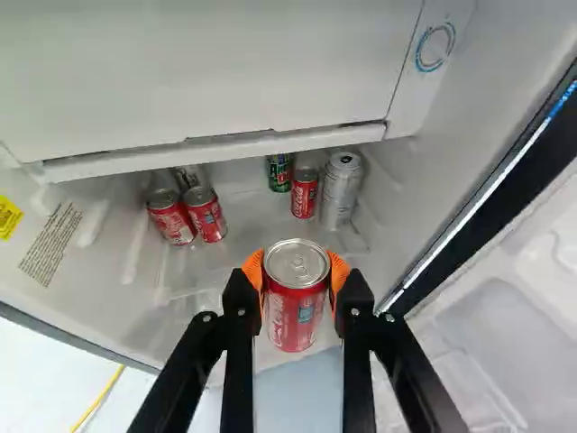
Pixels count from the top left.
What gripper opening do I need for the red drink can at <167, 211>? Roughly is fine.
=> Probably around 6 centimeters.
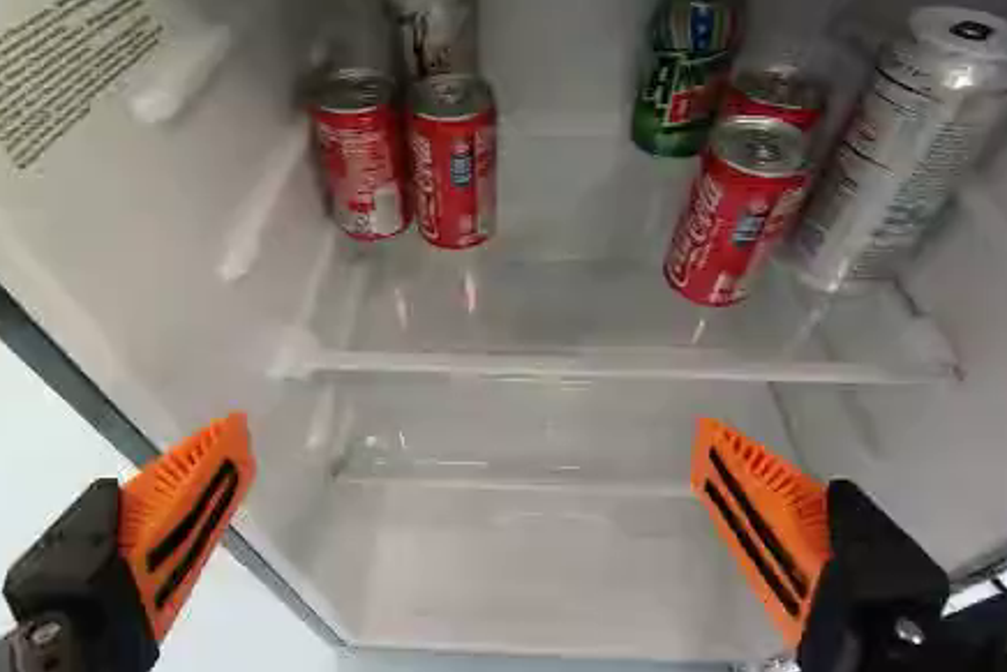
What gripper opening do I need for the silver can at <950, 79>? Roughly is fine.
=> Probably around 6 centimeters.
